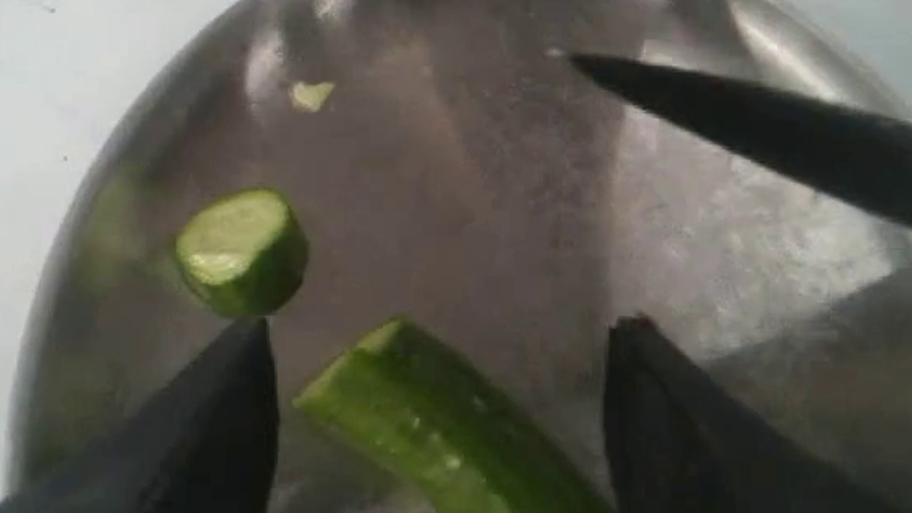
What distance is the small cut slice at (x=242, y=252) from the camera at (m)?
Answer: It's roughly 0.172 m from the lens.
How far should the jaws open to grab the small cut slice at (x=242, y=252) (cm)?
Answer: Just about 2.7 cm.
